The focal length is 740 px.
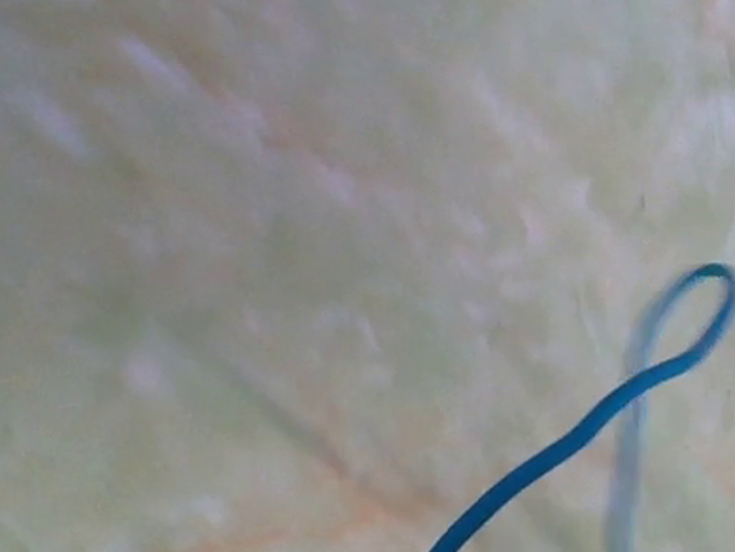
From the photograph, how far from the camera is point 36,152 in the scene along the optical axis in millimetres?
150

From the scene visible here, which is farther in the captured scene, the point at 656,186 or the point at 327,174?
the point at 656,186

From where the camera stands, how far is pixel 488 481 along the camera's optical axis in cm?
19.7

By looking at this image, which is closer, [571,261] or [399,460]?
[399,460]

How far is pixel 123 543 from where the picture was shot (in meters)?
0.152

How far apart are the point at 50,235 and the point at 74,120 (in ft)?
0.079

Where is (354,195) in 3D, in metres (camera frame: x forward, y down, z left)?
(0.183, -0.019, 0.003)

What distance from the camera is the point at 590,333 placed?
0.711 feet

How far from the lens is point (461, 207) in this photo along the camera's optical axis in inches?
7.78

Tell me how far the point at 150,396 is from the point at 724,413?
18.8 cm

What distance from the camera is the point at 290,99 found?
0.177 meters

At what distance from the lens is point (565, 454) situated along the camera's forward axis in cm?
20.8

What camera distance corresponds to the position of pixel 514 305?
8.03 inches

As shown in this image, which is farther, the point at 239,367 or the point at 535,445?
the point at 535,445

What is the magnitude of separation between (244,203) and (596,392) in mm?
117

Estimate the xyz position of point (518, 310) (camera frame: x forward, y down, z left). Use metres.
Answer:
(0.205, 0.010, -0.042)

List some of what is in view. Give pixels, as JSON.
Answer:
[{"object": "blue cable", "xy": [558, 447]}]

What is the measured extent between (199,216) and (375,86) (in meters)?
0.056
